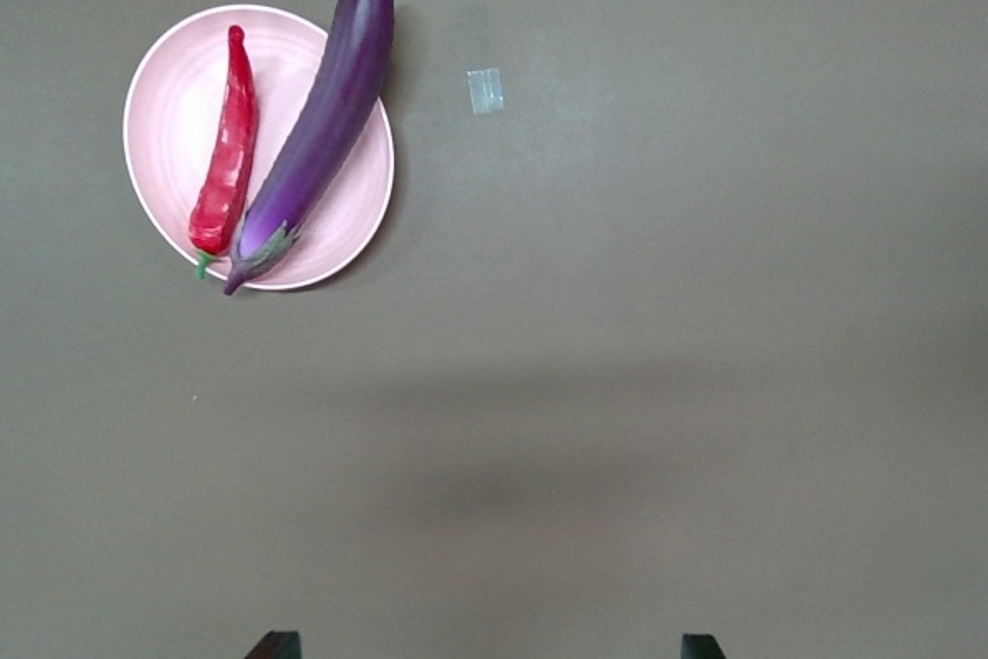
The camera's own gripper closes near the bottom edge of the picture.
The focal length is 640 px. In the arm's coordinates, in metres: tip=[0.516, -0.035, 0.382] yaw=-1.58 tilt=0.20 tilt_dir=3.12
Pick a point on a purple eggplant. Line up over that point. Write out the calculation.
Purple eggplant: at (343, 95)
Spot straight below the gripper: (522, 347)
Offset right in the image ≈ -0.116 m
Offset up in the image ≈ 0.187 m
Image right, in the arm's axes = (cos(yaw), sin(yaw)) = (cos(-1.58), sin(-1.58)) = (-0.009, -1.000)
Image up, in the arm's axes = (-sin(yaw), cos(yaw)) = (1.000, -0.009)
Move = offset right × image right + offset up × image up = -0.116 × (-0.009, -1.000) + 0.187 × (1.000, -0.009) = (0.188, 0.114) m
Target = tip + move = (0.516, -0.035) + (0.188, 0.114) = (0.704, 0.079) m
Distance to move = √(0.188² + 0.114²) = 0.220 m
Lined up to begin with (within 0.02 m)? 0.220 ≥ 0.02, so no
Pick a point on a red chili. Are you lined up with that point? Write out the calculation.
Red chili: at (222, 197)
Spot straight below the gripper: (522, 347)
Offset right in the image ≈ -0.220 m
Offset up in the image ≈ 0.124 m
Image right, in the arm's axes = (cos(yaw), sin(yaw)) = (cos(-1.58), sin(-1.58)) = (-0.009, -1.000)
Image up, in the arm's axes = (-sin(yaw), cos(yaw)) = (1.000, -0.009)
Move = offset right × image right + offset up × image up = -0.220 × (-0.009, -1.000) + 0.124 × (1.000, -0.009) = (0.126, 0.219) m
Target = tip + move = (0.516, -0.035) + (0.126, 0.219) = (0.642, 0.184) m
Distance to move = √(0.126² + 0.219²) = 0.253 m
Lined up (within 0.02 m)? 0.253 ≥ 0.02, so no
